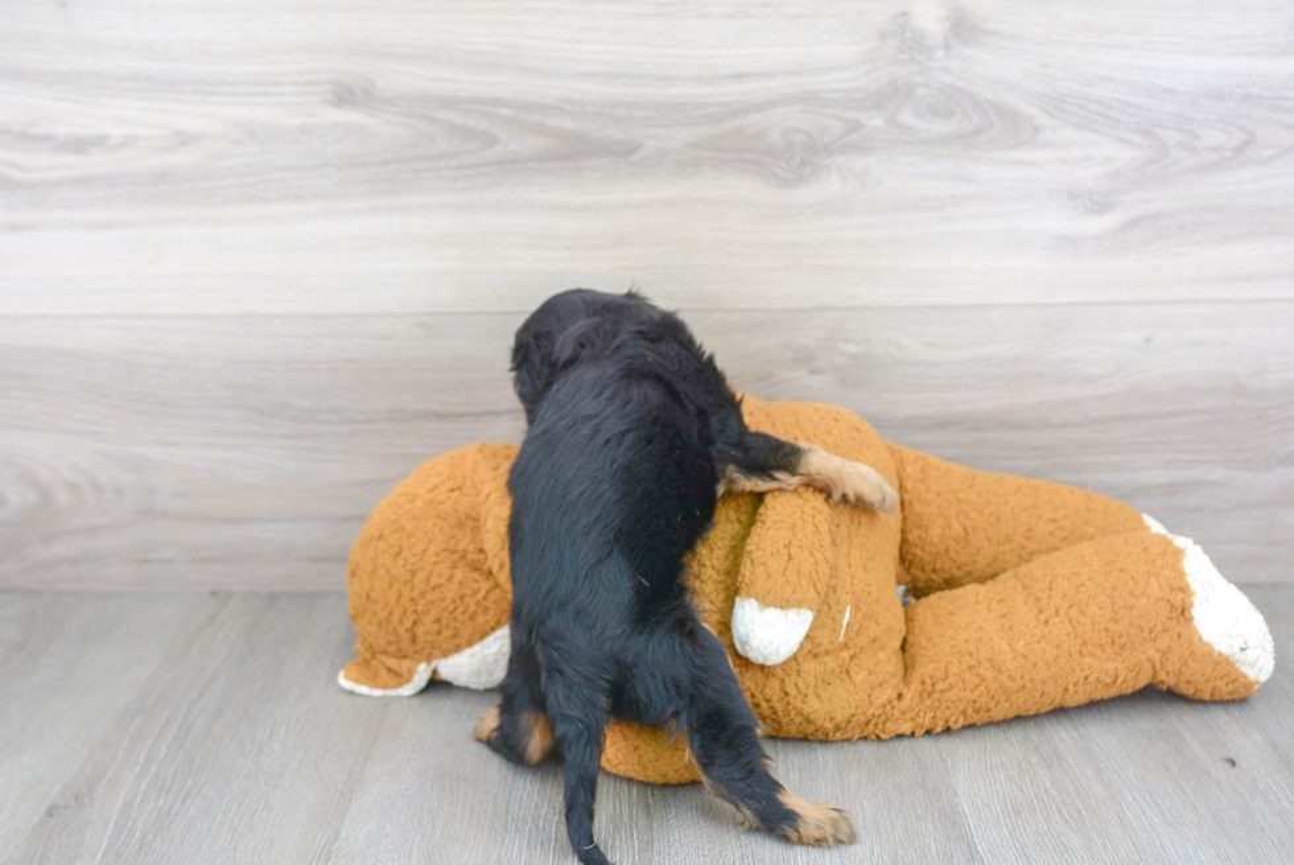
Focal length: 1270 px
quick check: the spot at 877,230 or the spot at 670,701 closer to cam?
The spot at 670,701 is closer.
How distant is the spot at 670,701 from the stuffed toy @ 840,594?
roughly 148 millimeters
The spot at 416,416 vs the stuffed toy @ 840,594: how much deeper into the scene is the first?
The spot at 416,416 sits 207 millimeters further back.
camera to the spot at 1183,663 distance pls
I'd estimate 826 millimeters.
The spot at 416,416 is how far from the spot at 1183,663?
It comes to 592 millimeters.
